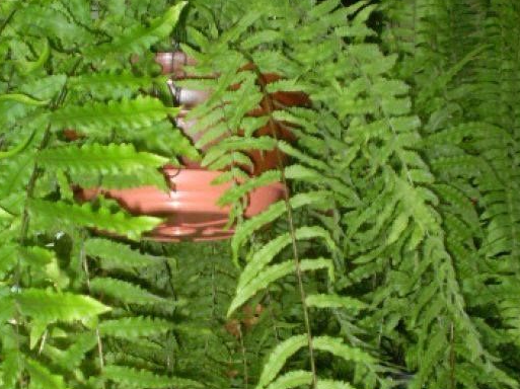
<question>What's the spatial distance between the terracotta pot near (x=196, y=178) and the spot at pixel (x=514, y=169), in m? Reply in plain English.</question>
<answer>About 0.38 meters, straight-line.</answer>
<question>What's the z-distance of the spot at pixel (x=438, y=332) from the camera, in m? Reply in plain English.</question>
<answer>Roughly 1.25 meters.</answer>
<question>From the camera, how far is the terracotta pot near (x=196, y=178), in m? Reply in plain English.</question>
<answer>Looks like 1.23 meters.</answer>
